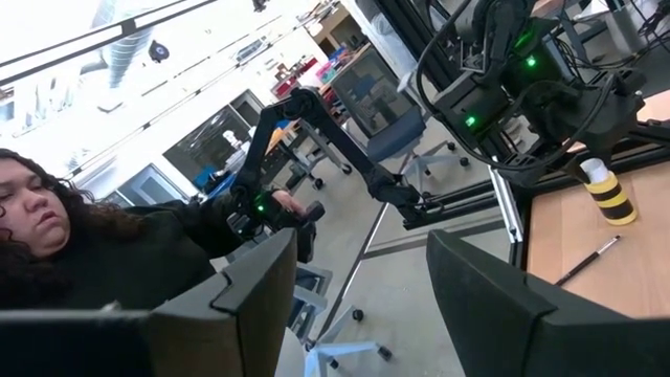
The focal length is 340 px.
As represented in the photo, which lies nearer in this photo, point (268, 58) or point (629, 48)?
point (629, 48)

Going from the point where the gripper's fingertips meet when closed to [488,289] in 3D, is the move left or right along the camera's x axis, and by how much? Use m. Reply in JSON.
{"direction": "right", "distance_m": 0.023}

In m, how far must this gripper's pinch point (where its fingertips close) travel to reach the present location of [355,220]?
3.137

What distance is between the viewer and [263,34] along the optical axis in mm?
5259

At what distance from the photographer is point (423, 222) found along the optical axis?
785mm

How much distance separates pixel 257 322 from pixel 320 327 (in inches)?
92.43

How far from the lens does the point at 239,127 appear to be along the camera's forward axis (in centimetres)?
521.1

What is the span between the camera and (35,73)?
79.01 inches

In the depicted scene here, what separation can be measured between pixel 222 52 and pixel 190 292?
18.465 feet

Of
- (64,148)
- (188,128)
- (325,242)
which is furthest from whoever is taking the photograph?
(188,128)

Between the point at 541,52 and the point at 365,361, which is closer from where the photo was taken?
the point at 541,52

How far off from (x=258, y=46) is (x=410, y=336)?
15.958ft

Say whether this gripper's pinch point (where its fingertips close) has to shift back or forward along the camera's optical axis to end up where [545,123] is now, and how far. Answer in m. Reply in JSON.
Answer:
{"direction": "forward", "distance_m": 0.285}

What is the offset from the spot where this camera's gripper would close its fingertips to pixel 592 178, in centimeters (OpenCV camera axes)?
(32.6, -2.8, 32.9)

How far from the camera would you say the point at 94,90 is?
3801 mm

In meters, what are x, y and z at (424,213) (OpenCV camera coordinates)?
(0.210, 0.062, 0.781)

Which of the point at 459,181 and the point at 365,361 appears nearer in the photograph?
the point at 365,361

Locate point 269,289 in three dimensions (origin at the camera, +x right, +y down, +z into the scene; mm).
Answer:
(-14, 23, 77)

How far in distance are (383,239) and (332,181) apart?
2.194 metres

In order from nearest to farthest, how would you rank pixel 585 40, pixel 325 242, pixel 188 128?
pixel 585 40, pixel 325 242, pixel 188 128

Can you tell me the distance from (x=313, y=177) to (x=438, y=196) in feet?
12.857

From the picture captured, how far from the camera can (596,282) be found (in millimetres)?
425

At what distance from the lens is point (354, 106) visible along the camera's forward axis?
9.903 ft

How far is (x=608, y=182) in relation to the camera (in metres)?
0.432

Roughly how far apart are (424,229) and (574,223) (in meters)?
1.808

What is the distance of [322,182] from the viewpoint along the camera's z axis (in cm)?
475.9

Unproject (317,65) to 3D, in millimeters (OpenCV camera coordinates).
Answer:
(-251, -1943, 5475)
